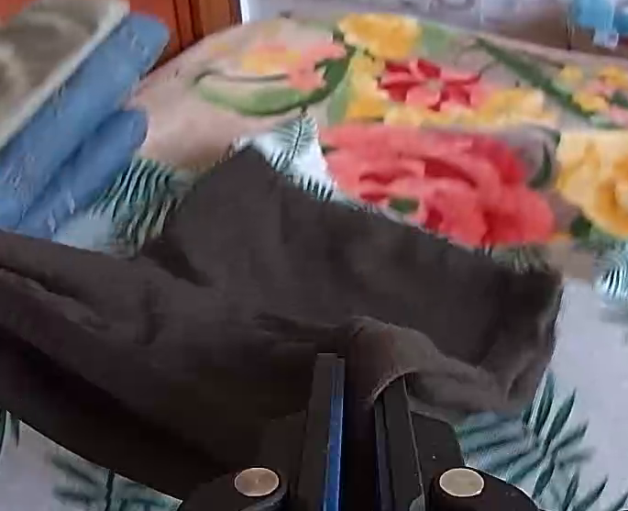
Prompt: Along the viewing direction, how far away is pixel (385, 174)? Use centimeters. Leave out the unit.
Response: 87.1

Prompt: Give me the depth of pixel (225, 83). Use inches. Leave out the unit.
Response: 43.3

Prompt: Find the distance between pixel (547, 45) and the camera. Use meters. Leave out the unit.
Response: 1.753

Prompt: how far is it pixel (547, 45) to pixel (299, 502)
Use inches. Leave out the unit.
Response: 78.7

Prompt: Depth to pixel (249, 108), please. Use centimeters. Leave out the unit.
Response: 102.0

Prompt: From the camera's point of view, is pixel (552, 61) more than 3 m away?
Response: nope

